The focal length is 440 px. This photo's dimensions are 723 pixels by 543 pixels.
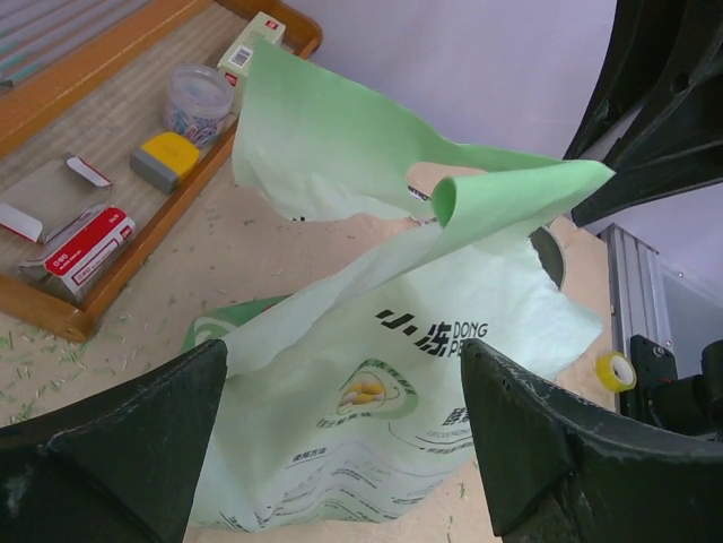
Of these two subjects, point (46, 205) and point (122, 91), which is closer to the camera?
point (46, 205)

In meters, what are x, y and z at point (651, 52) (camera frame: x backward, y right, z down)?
(-0.218, 0.142, -0.111)

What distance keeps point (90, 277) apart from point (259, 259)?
14.0 centimetres

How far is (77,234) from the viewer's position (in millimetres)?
314

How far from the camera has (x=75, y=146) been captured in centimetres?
39.0

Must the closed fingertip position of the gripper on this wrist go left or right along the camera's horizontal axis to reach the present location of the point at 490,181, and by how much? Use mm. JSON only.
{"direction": "right", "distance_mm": 44}

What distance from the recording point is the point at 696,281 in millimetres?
720

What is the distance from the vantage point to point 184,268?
380 mm

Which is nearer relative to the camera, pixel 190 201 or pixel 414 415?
pixel 414 415

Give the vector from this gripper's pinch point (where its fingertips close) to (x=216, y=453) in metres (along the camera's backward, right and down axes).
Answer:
(-0.050, -0.060, 0.056)

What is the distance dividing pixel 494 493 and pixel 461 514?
1.011 ft

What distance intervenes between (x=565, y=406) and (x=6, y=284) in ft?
1.11

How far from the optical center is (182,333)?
0.35 meters

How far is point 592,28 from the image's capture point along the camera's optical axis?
1.644ft

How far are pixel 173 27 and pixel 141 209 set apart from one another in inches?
6.15

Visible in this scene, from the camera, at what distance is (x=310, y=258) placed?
0.44 meters

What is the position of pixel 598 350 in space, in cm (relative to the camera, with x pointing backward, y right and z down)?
(-55.3, 29.3, 9.5)

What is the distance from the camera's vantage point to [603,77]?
231mm

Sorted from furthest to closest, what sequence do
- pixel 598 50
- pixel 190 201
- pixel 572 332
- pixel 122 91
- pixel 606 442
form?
pixel 598 50 > pixel 122 91 > pixel 190 201 > pixel 572 332 > pixel 606 442

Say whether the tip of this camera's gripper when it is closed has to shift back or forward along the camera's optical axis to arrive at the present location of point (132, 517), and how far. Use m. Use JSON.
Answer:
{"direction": "back", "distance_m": 0.061}

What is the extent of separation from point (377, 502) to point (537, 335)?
0.440 ft

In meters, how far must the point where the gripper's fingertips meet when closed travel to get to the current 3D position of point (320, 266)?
0.29

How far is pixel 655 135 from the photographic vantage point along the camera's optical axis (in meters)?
0.21

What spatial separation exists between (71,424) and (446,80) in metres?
0.61

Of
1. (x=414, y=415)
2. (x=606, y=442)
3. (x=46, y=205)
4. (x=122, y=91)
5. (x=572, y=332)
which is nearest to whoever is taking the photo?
(x=606, y=442)

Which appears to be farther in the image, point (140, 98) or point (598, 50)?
point (598, 50)

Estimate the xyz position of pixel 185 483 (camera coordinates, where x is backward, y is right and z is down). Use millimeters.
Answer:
(-114, -47, 54)
